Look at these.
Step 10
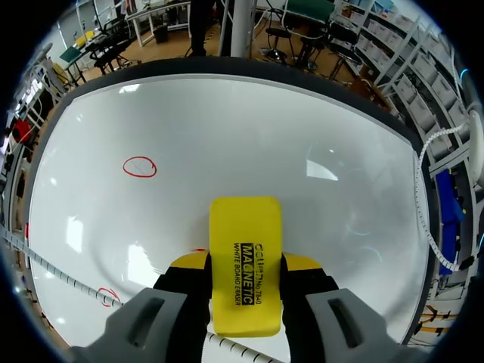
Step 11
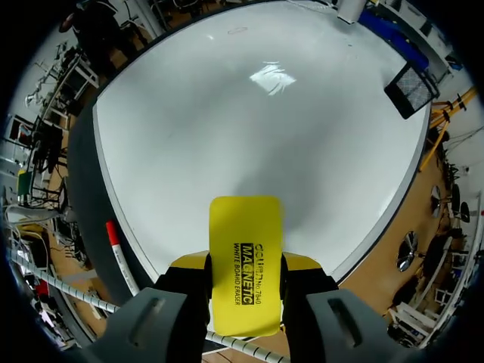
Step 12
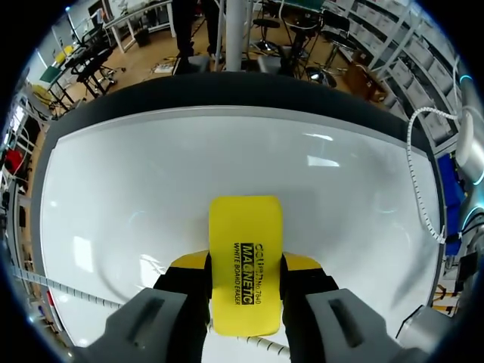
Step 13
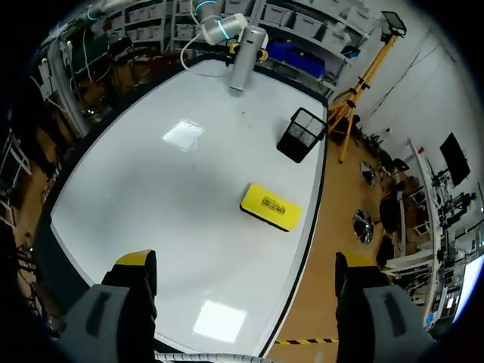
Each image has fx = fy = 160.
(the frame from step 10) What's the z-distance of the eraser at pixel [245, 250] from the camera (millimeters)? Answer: The camera is 91 mm from the eraser at pixel [245, 250].
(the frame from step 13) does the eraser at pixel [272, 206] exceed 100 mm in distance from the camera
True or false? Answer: True.
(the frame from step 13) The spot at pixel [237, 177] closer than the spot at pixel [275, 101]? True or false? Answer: True.
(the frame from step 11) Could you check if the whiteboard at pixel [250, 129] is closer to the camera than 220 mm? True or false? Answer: True.
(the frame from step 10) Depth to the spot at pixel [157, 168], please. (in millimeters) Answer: Its depth is about 139 mm.
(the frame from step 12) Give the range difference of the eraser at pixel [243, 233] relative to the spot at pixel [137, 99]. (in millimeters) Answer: Approximately -66 mm.
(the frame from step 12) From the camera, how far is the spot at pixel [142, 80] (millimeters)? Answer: 1151 mm from the camera.
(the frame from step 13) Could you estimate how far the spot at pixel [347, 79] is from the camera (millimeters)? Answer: Maybe 1490 mm.
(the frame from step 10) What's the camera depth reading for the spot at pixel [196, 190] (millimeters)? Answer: The spot at pixel [196, 190] sits about 137 mm away.
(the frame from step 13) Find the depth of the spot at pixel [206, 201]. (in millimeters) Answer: Around 288 mm.
